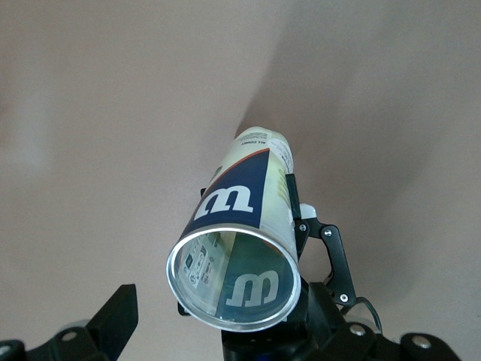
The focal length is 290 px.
end effector to the can axial: 2 cm
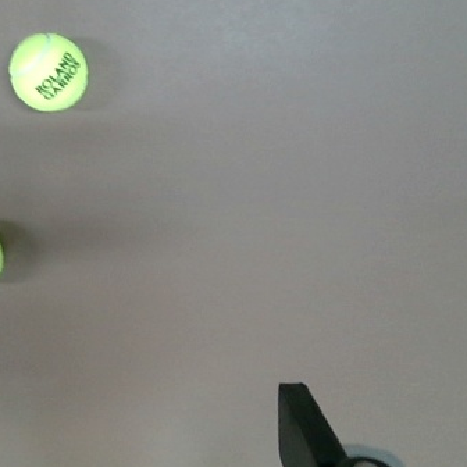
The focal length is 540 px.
end effector to the tennis ball at 49,67 axial: 31 cm
